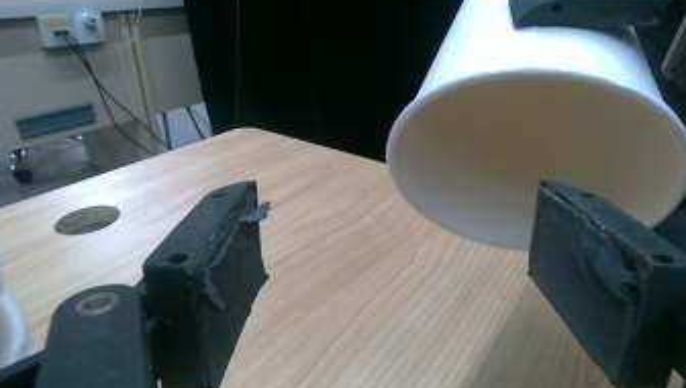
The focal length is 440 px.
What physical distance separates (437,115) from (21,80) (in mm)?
1467

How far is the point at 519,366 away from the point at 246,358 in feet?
0.485

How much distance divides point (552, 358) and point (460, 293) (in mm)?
67

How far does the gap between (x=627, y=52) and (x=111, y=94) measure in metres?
1.582

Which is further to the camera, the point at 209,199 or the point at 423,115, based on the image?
the point at 423,115

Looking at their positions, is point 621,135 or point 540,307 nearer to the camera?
point 621,135

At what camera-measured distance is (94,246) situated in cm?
34.7

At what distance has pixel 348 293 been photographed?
11.50 inches

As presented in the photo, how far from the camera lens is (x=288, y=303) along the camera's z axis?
28.4 centimetres

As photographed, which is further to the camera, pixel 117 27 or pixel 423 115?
pixel 117 27

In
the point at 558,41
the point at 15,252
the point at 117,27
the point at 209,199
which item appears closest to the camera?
the point at 209,199

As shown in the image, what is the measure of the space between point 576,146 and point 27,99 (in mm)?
1511

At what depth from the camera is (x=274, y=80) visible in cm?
136.5

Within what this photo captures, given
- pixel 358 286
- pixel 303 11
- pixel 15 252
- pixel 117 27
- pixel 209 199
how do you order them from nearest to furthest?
pixel 209 199
pixel 358 286
pixel 15 252
pixel 303 11
pixel 117 27

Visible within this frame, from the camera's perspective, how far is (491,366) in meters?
0.236

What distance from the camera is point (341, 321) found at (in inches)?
10.56

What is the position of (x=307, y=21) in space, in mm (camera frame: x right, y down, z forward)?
(-98, -476, 1214)

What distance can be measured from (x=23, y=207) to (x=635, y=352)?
0.474 metres

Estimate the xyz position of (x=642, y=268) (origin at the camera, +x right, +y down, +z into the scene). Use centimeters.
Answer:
(4.7, 1.2, 6.8)

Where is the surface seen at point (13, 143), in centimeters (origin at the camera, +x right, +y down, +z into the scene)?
(-94.7, -14.4, 128.1)

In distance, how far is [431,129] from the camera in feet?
0.448

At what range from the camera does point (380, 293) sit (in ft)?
0.956

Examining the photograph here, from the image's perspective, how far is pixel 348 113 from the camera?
4.081 feet
